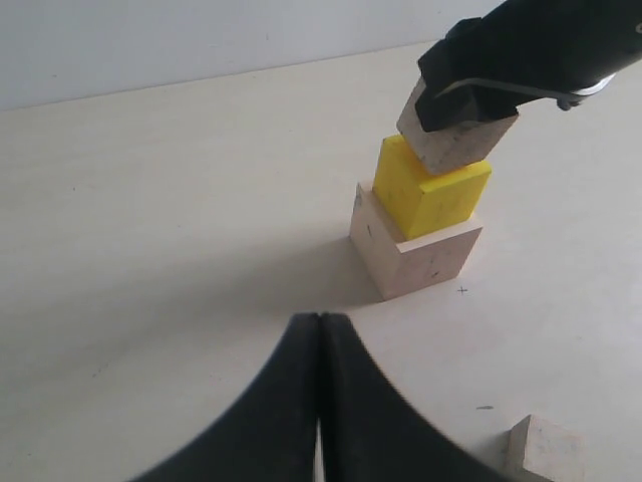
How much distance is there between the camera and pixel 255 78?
25.34 inches

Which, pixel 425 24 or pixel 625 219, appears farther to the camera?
pixel 425 24

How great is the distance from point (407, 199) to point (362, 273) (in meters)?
0.118

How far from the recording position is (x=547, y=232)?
51.1cm

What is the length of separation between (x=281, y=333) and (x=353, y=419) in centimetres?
35.7

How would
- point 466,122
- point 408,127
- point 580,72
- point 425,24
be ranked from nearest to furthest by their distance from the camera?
point 580,72 → point 466,122 → point 408,127 → point 425,24

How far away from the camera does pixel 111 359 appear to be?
399 mm

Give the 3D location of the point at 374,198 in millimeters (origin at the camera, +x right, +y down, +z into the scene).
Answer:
(47, -17, 418)

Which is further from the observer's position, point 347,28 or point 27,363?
point 347,28

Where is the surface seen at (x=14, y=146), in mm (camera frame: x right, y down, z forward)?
(-331, -79, 542)

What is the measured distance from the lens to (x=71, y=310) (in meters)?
0.424

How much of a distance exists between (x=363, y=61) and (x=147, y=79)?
0.932ft

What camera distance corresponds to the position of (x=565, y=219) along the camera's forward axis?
523mm

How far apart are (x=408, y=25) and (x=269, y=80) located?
0.212m

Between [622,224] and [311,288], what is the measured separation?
33.8 centimetres

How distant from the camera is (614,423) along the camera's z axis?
39.2 centimetres

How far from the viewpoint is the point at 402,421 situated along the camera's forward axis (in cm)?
7.3

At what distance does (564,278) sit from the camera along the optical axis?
0.475 m

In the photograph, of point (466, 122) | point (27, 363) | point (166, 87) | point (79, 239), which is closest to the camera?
point (466, 122)

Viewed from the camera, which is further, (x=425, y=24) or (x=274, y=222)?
(x=425, y=24)

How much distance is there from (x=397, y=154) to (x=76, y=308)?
29.9cm

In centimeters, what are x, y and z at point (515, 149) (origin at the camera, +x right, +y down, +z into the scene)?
(23.1, -8.2, 58.7)

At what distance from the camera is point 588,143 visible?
1.973ft
